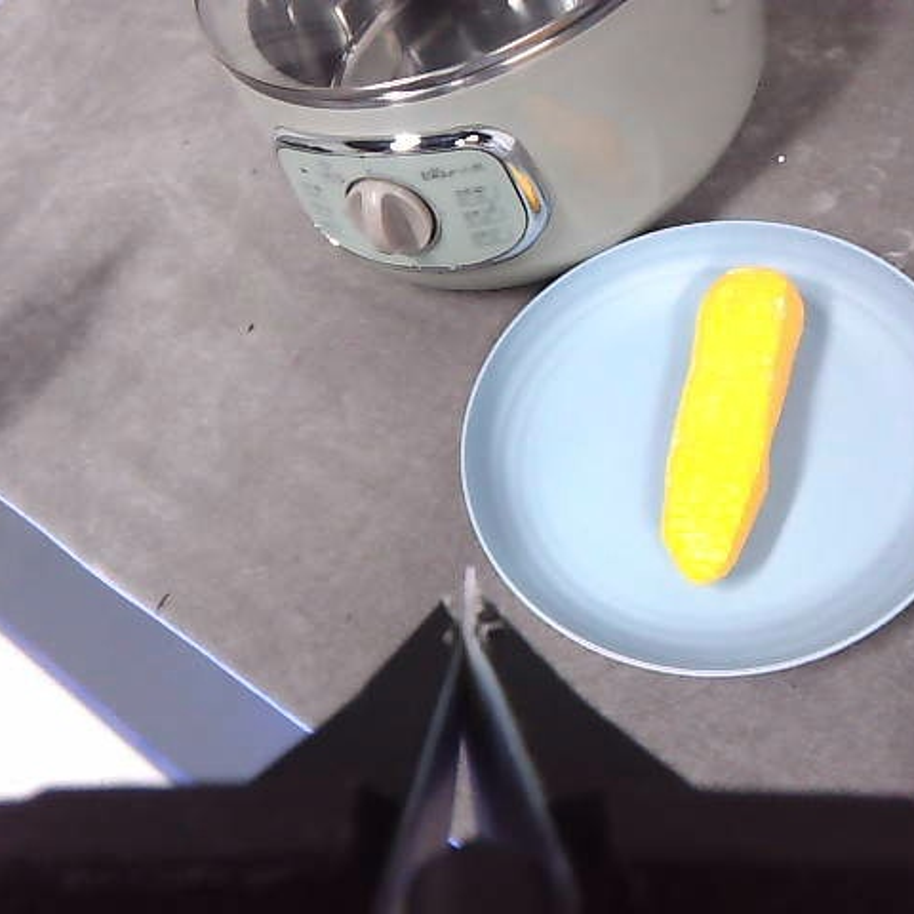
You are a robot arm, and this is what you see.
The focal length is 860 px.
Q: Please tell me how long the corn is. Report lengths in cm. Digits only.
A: 12.8
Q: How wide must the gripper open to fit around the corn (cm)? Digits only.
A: 3.5
